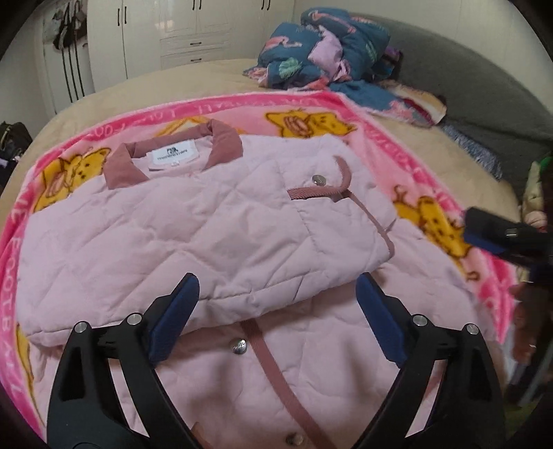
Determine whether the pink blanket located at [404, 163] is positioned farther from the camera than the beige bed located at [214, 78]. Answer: no
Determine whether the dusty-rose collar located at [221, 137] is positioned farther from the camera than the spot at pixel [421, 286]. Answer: yes
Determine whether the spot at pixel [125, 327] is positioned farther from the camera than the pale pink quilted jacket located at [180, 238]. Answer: no
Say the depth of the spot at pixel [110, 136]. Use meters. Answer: 0.379 meters
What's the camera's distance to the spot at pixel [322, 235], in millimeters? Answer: 179 millimeters
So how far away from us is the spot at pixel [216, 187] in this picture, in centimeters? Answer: 19.6 centimeters
